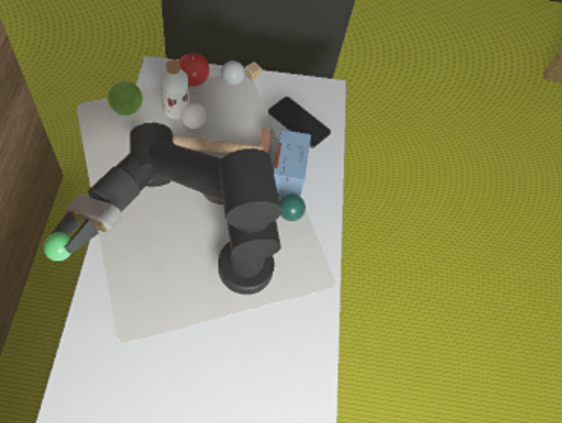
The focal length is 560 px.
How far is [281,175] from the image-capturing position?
1129 millimetres

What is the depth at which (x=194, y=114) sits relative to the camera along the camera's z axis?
119.9 centimetres

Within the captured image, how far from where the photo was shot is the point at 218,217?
3.769 ft

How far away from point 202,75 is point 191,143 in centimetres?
17.6

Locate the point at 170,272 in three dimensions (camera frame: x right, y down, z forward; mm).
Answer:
(-214, 118, 1081)

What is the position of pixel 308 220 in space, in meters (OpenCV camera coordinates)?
(0.055, 0.018, 1.170)

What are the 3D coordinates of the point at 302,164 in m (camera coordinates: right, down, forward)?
(0.043, -0.096, 1.146)

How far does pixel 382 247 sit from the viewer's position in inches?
76.08

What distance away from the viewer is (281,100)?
4.277 feet

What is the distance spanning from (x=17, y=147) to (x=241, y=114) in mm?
682

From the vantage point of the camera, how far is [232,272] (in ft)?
3.48

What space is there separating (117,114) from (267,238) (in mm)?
562

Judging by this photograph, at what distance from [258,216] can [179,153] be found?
7.65 inches

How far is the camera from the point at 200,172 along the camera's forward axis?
0.86m

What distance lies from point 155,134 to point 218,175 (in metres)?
0.21

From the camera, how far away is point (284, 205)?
3.688ft

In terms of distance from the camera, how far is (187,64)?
124.3cm
